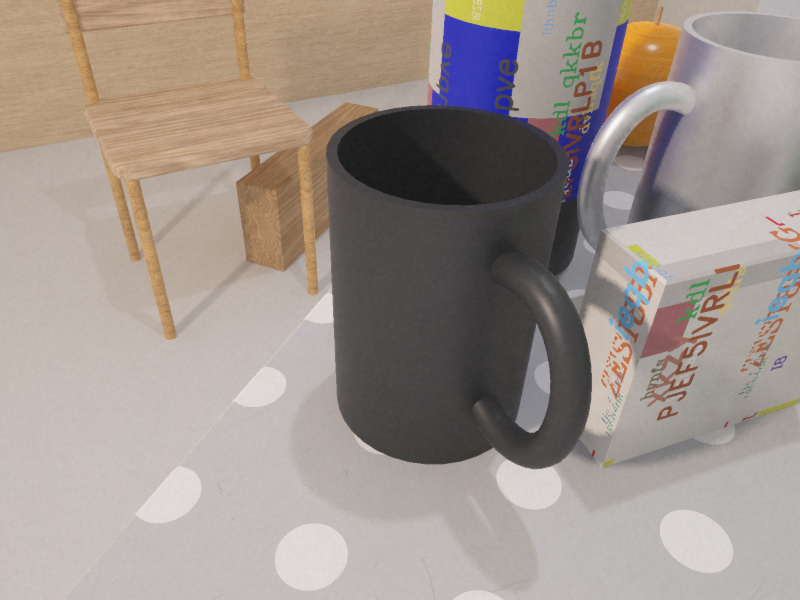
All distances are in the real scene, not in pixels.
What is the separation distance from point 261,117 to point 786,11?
1.180m

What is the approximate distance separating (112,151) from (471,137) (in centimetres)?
133.0

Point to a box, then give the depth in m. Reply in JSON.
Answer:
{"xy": [692, 324], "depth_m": 0.182}

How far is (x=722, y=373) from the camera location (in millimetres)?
204

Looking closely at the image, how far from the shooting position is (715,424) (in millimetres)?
223

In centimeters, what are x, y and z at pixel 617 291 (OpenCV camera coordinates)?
(6.2, -0.2, 18.5)

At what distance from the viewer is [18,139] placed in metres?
2.353

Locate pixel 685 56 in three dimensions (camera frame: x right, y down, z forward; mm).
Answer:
(104, -89, 236)

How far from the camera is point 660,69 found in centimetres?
36.3

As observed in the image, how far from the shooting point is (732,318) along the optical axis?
0.187 metres

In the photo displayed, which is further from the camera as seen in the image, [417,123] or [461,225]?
[417,123]

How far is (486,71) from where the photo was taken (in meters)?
0.237

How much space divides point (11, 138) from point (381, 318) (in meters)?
2.640

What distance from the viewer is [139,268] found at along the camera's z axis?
1.811 m

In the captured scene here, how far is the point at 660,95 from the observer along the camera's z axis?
0.229 metres

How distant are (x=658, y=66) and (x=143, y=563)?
349mm

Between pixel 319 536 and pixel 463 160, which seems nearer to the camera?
pixel 319 536

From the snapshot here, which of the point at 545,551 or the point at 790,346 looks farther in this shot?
the point at 790,346
